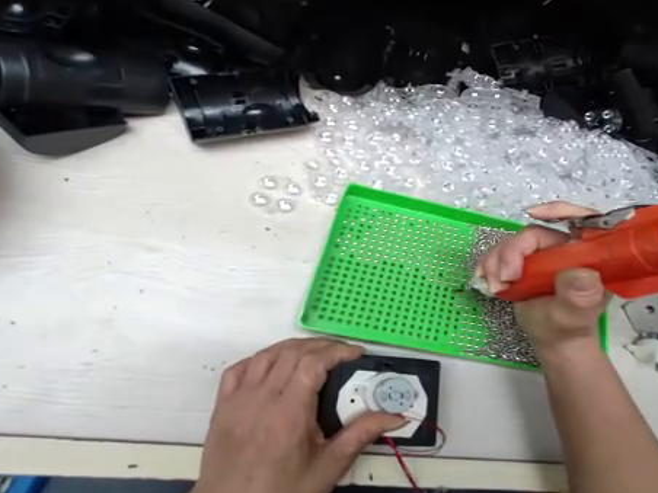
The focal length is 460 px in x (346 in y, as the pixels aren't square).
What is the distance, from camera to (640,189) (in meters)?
0.43

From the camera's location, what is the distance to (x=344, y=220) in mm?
395

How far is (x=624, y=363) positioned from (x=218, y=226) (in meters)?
0.39

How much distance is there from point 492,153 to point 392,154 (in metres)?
0.09

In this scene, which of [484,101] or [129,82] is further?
[484,101]

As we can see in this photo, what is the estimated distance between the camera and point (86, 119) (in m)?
0.36

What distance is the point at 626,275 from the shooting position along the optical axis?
8.02 inches

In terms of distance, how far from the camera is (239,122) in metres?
0.41

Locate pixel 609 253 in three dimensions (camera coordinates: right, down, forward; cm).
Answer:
(12.9, 0.5, 20.3)

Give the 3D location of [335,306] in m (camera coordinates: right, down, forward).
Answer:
(0.008, 0.057, 0.377)

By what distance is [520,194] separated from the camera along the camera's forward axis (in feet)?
1.26

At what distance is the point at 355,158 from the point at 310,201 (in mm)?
68

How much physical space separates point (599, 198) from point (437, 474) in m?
0.32

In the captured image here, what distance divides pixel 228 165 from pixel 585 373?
12.84 inches

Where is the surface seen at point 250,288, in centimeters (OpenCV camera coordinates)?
(-5.7, 3.9, 38.0)

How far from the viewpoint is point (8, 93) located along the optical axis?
32.0cm

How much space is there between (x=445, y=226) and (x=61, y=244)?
0.968ft

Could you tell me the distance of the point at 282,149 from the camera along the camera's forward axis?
16.28 inches

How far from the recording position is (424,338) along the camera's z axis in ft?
1.25
